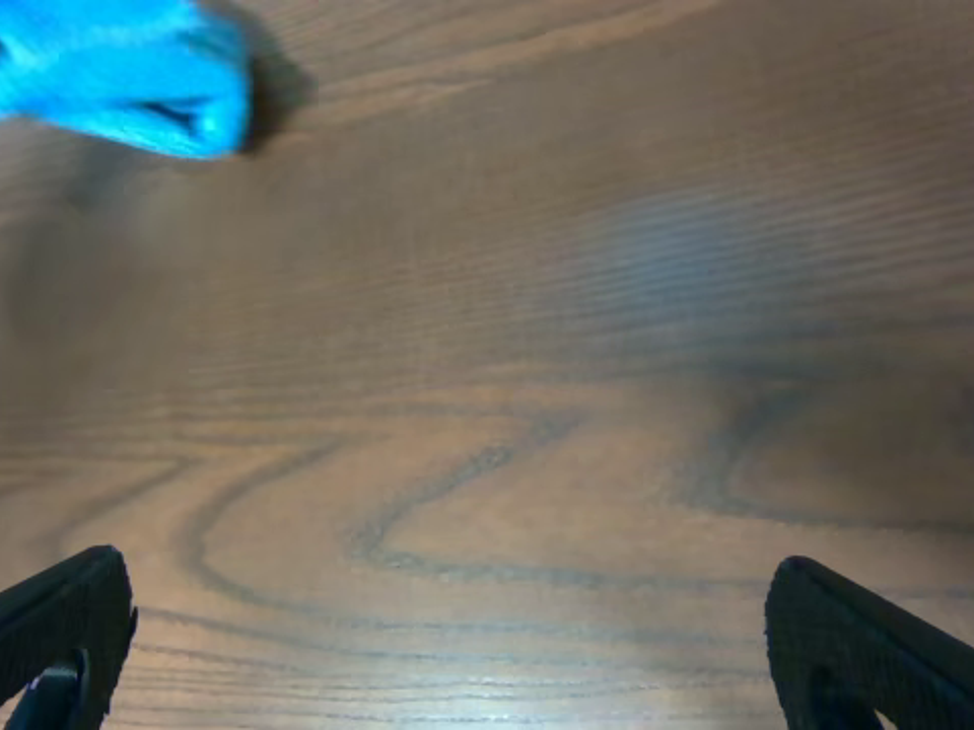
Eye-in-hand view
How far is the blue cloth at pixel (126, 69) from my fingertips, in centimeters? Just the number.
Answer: 34
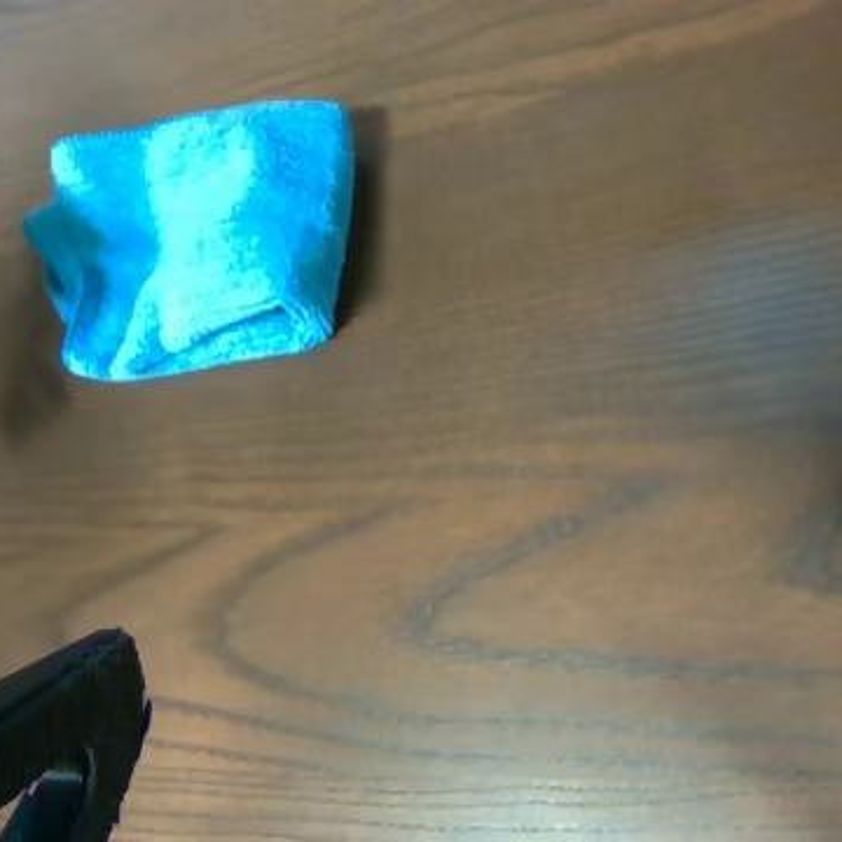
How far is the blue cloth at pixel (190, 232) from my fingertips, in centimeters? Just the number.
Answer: 30
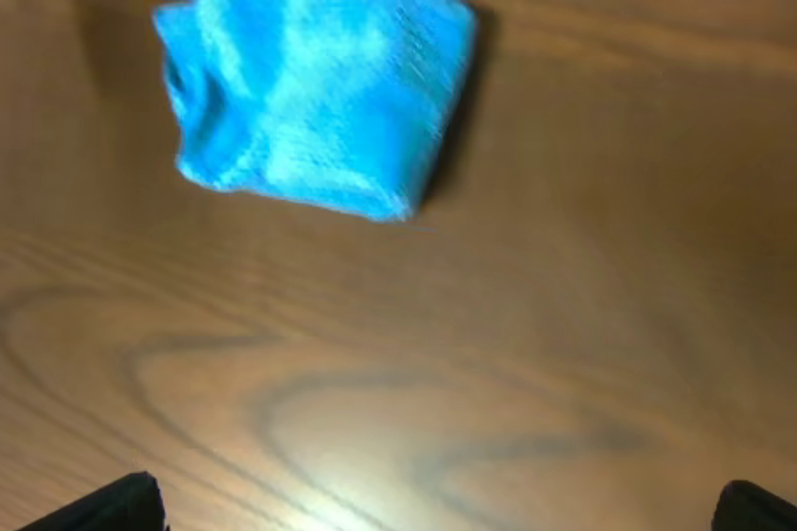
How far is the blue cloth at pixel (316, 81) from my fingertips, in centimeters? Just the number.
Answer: 25
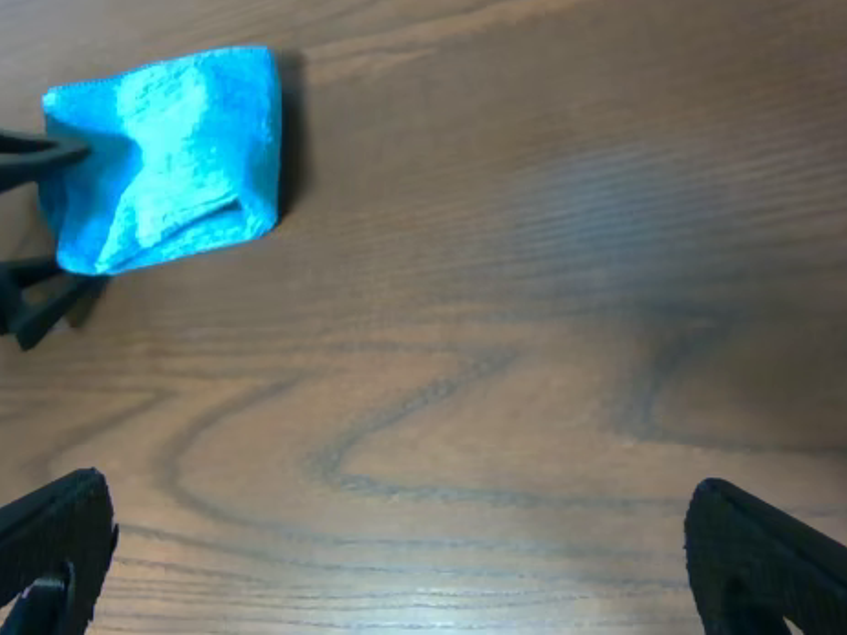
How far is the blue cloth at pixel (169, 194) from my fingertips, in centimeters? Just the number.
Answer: 28
